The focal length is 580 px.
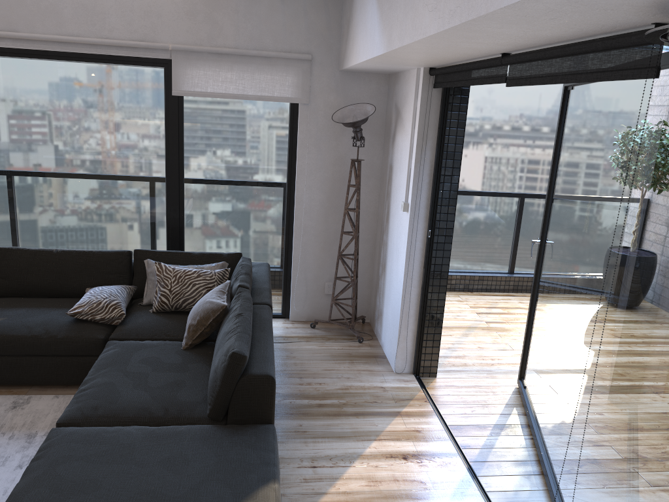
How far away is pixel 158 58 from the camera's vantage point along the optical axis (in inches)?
170

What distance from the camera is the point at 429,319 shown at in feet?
13.1

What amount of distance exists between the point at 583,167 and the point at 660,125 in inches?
38.6

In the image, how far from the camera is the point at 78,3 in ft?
13.5

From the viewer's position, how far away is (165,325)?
3685 mm

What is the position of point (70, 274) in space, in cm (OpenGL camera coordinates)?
(-186, -11, -408)

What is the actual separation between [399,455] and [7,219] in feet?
11.5

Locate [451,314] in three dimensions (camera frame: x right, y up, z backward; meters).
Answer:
(1.09, -0.51, -5.44)

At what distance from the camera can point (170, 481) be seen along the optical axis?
7.20ft

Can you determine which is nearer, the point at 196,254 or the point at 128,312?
the point at 128,312

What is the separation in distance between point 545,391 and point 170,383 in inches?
81.1

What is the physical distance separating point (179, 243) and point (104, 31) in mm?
1653

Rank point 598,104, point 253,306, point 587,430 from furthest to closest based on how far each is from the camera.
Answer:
point 253,306, point 598,104, point 587,430

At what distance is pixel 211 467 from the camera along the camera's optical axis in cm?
230

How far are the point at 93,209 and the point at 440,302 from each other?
279 cm

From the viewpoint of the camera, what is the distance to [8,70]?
4244 millimetres

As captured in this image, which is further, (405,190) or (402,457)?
(405,190)

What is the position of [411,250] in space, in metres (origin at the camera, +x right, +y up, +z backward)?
(0.51, 0.07, -3.86)

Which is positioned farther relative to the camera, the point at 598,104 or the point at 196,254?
the point at 196,254

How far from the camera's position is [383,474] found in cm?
294

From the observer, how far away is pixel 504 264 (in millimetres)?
6255

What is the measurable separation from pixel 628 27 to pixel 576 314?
1545 mm

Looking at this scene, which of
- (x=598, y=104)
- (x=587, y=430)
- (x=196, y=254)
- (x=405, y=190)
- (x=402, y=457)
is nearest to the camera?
(x=587, y=430)
